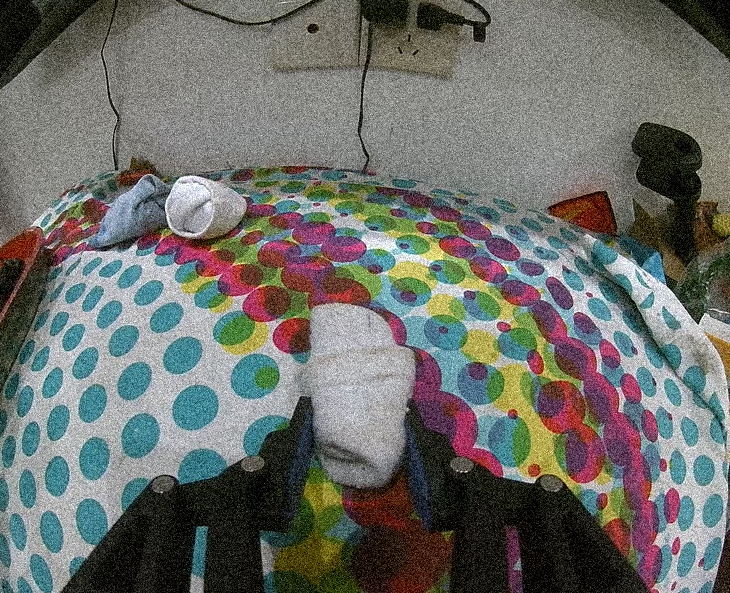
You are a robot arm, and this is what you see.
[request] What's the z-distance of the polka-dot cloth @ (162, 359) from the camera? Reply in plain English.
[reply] The polka-dot cloth @ (162, 359) sits 137 mm from the camera.
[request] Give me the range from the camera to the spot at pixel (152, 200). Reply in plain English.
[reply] Relative to the camera, the spot at pixel (152, 200) sits at a depth of 207 mm.
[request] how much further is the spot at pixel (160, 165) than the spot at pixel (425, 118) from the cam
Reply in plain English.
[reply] Subtracting the depth of the spot at pixel (425, 118) from that of the spot at pixel (160, 165) gives 68 mm.
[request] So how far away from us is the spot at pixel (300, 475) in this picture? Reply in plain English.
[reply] Relative to the camera, the spot at pixel (300, 475) sits at a depth of 78 mm.
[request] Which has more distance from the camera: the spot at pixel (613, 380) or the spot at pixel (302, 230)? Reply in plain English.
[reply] Comparing the spot at pixel (613, 380) and the spot at pixel (302, 230), the more distant object is the spot at pixel (302, 230).
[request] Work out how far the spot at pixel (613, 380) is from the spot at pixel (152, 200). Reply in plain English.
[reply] Measured point to point, the spot at pixel (613, 380) and the spot at pixel (152, 200) are 372 mm apart.
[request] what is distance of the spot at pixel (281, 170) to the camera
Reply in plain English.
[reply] The distance between the lens and the spot at pixel (281, 170) is 301 mm.
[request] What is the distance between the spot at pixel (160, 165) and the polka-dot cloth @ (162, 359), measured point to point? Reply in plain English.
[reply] The polka-dot cloth @ (162, 359) lies at a distance from the spot at pixel (160, 165) of about 333 mm.
